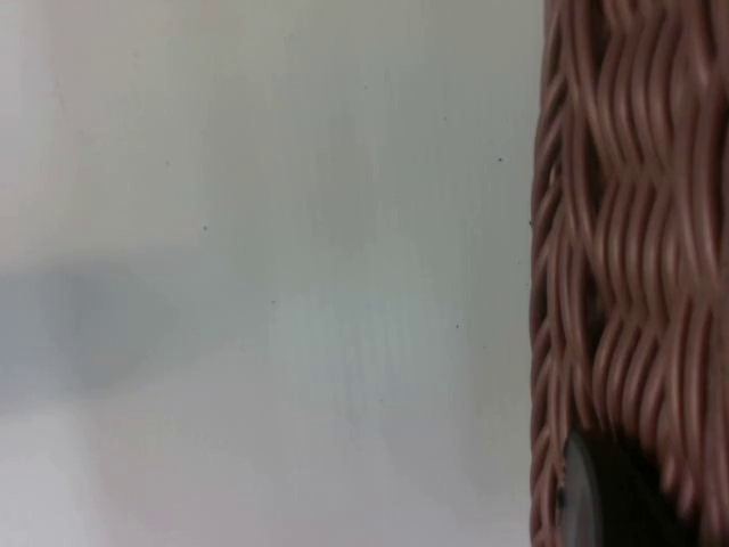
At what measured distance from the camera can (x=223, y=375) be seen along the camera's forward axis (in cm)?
22.4

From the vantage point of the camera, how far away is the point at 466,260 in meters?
0.259

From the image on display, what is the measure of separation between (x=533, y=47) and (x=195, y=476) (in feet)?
0.632

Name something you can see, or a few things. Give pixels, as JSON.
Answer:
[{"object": "woven basket wall", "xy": [627, 262]}]

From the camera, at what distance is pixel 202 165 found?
213mm

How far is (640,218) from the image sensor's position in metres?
0.093

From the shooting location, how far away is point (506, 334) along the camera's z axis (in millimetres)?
272

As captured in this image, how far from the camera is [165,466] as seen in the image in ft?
0.720

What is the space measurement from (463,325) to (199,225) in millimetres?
105

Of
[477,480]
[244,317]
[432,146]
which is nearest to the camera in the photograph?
[244,317]

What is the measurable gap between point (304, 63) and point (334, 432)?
124 millimetres

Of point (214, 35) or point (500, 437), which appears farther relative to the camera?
point (500, 437)

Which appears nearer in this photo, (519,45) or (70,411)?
(70,411)

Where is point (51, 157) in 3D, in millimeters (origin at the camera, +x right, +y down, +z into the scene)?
(-88, -35, 195)

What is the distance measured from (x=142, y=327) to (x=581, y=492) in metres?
0.148

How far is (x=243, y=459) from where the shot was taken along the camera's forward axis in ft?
0.756

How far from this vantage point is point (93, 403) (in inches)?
8.18

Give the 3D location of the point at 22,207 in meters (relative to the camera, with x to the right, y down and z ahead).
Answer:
(-0.095, -0.021, 0.193)
